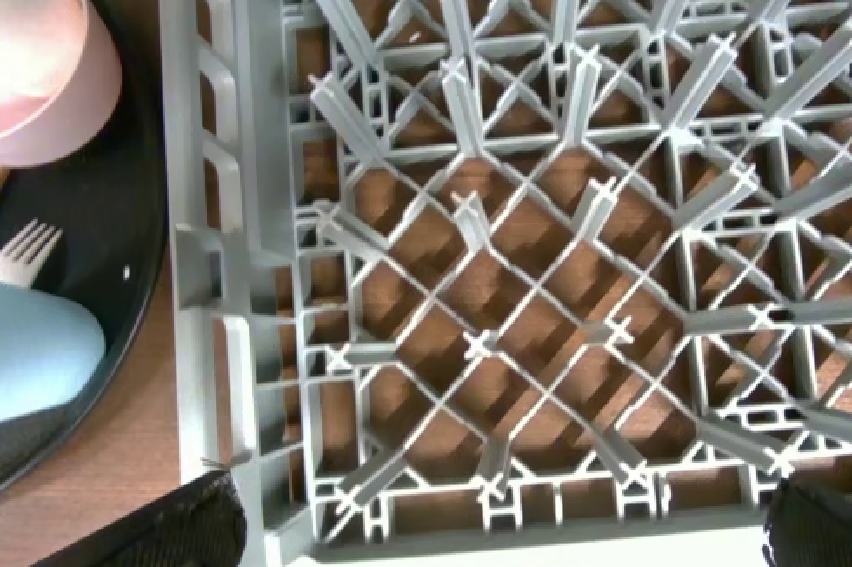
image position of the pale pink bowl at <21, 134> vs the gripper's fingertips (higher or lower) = Higher.
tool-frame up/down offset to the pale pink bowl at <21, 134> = Up: 0.03 m.
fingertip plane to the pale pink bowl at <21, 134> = 0.20 m.
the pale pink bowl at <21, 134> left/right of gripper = Left.
